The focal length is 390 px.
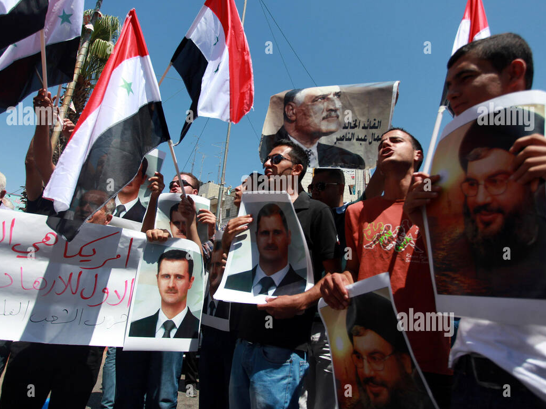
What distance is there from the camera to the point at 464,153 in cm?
147

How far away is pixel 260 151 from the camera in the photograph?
4410mm

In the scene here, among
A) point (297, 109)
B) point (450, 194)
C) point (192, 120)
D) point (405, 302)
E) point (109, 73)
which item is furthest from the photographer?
point (297, 109)

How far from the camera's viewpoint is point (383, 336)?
1.74 metres

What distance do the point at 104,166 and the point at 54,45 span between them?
144 centimetres

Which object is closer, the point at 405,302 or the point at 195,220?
the point at 405,302

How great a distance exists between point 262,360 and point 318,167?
2.23m

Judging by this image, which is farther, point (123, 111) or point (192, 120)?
point (192, 120)

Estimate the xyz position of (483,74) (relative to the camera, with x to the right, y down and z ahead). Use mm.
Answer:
(820, -508, 1538)

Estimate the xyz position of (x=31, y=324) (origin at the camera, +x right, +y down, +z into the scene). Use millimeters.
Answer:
(-1628, 813, 2609)

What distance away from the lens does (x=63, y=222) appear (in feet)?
9.06

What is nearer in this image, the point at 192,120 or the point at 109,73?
the point at 109,73

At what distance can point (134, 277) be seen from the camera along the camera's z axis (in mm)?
2911

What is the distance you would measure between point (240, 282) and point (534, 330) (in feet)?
5.44

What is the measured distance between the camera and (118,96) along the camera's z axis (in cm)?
291

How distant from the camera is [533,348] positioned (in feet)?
4.07

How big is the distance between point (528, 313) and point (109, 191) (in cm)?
237

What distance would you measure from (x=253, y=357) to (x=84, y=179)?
5.19 ft

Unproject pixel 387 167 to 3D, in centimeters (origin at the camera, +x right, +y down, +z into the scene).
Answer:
(65, -21, 224)

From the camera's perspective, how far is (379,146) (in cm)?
235

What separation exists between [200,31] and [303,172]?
1.98 m

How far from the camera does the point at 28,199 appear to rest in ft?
10.2

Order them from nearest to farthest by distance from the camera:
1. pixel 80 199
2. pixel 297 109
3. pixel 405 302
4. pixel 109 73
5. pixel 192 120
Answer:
pixel 405 302 < pixel 80 199 < pixel 109 73 < pixel 192 120 < pixel 297 109
